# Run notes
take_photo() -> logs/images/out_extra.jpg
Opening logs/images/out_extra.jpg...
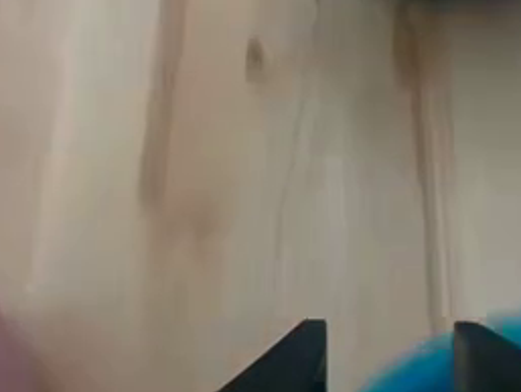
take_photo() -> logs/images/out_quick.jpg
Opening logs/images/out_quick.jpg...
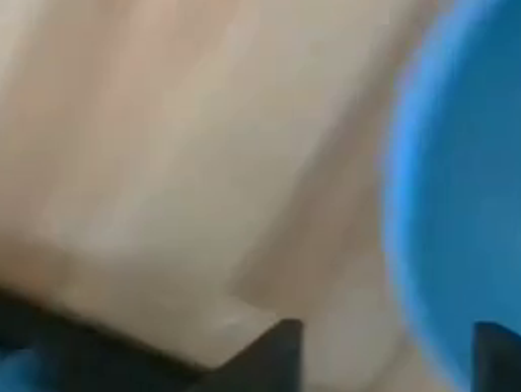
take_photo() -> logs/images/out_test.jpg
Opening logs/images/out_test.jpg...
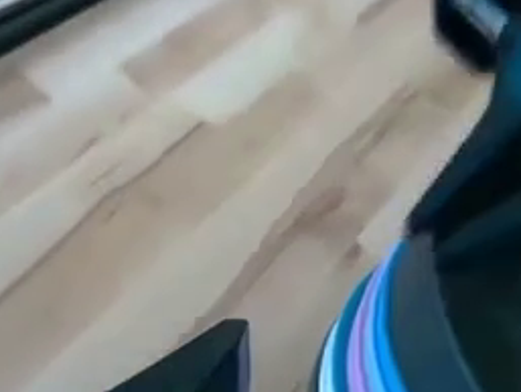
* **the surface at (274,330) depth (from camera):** 44cm.
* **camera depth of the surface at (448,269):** 23cm.
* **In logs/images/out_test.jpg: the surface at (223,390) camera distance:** 9cm.
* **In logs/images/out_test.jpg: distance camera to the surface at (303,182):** 52cm.
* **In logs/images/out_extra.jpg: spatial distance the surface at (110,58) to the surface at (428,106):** 15cm.
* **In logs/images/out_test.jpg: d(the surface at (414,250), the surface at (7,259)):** 28cm.
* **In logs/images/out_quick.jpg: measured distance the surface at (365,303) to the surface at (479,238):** 6cm.
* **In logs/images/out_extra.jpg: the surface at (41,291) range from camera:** 29cm.
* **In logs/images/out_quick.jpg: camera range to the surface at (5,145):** 22cm.
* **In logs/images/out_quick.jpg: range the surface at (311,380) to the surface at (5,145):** 15cm.
